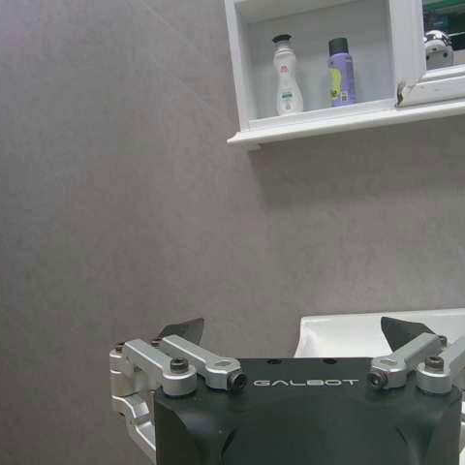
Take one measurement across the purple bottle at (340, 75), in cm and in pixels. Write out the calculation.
True size: about 11.9 cm
Opposite edges: (338, 38), (343, 104)
Apparent size = sqrt((343 - 338)^2 + (104 - 38)^2) = 66 px
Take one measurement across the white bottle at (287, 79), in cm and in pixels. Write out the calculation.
True size: about 14.5 cm
Opposite edges: (284, 34), (290, 114)
Apparent size = sqrt((290 - 284)^2 + (114 - 34)^2) = 80 px
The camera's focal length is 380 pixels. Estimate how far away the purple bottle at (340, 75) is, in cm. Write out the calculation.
Depth = focal length * true size / apparent size = 380 * 11.9 / 66 = 68.5 cm
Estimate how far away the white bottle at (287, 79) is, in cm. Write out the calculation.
Depth = focal length * true size / apparent size = 380 * 14.5 / 80 = 68.9 cm
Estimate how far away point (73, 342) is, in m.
0.96
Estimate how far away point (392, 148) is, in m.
0.73
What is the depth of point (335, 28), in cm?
73.2
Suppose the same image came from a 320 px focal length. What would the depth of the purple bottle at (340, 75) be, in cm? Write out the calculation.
Depth = focal length * true size / apparent size = 320 * 11.9 / 66 = 57.7 cm
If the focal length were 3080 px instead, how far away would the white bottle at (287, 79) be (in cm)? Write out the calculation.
Depth = focal length * true size / apparent size = 3080 * 14.5 / 80 = 558.2 cm
